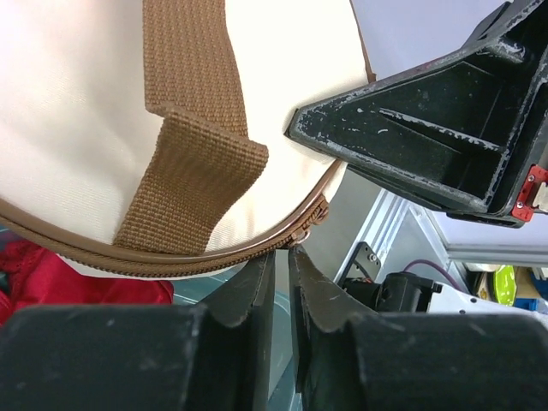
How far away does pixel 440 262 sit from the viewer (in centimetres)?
77.6

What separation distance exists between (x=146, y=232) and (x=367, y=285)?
45.7 centimetres

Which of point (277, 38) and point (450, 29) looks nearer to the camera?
point (277, 38)

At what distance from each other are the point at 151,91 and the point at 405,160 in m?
0.099

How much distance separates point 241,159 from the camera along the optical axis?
9.0 cm

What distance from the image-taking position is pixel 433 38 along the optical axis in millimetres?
487

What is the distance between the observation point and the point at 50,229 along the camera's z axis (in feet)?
0.293

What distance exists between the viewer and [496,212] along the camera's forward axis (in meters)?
0.121

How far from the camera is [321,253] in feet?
1.729

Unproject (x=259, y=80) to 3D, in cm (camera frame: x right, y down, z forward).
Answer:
(-0.7, -4.8, 12.7)

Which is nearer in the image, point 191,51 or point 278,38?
point 191,51

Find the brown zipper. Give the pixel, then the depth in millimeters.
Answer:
(172, 258), 106 millimeters

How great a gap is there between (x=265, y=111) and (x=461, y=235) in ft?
2.546

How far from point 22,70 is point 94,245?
0.050m

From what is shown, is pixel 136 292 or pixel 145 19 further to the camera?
pixel 136 292

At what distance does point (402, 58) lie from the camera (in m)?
0.533

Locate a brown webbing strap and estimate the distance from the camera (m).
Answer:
[193, 167], 0.093 m

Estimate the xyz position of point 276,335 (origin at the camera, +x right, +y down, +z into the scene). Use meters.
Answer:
(-0.002, 0.175, 0.452)

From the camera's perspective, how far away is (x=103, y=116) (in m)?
0.100
